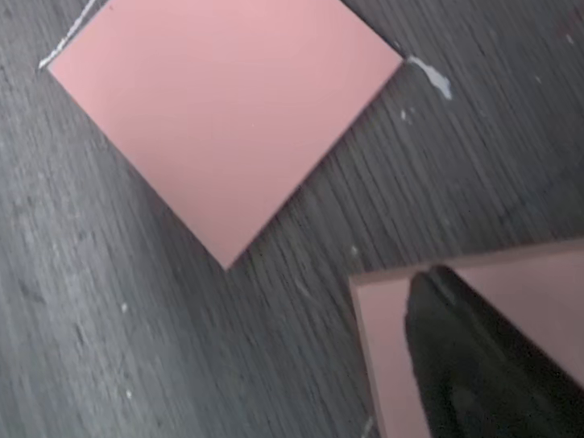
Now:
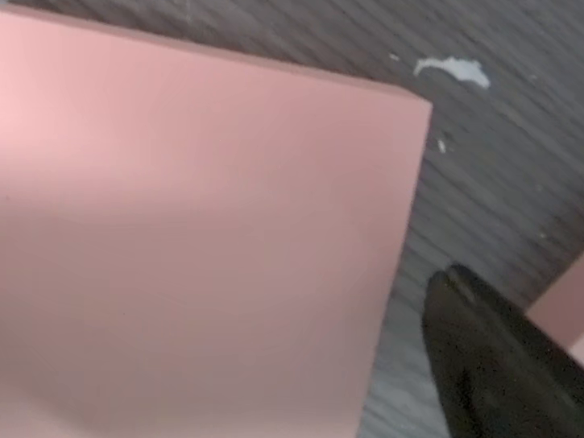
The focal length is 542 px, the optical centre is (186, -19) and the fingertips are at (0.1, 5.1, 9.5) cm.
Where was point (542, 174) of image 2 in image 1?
[463, 179]
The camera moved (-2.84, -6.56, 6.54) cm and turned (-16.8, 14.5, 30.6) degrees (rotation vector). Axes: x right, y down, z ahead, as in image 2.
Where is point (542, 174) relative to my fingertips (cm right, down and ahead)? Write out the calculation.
In image 1: (463, 179)
Lens distortion: small
With the camera's turn undone = (463, 179) rotated by (16.8, -14.5, -30.6) degrees = (321, -105)
Disparity in y = -105 - 174 = -279 px
Pixels from centre = -105 - (-19) = -86 px
Depth = (focal length × move down - pixels from centre × move ahead) / disparity = (542 × (-6.56) - (-86) × 6.54) / (-279) = (-3555.52 - (-562.44)) / (-279) = -2993.08 / (-279) = 10.7 cm
Right of the camera ≈ 7.0 cm
Down from the camera ≈ 3.6 cm
Offset = (right, down, depth) - fingertips = (7.0, 3.6, 10.7) - (0.1, 5.1, 9.5) = (6.9, -1.5, 1.2) cm
Between the fingers? no
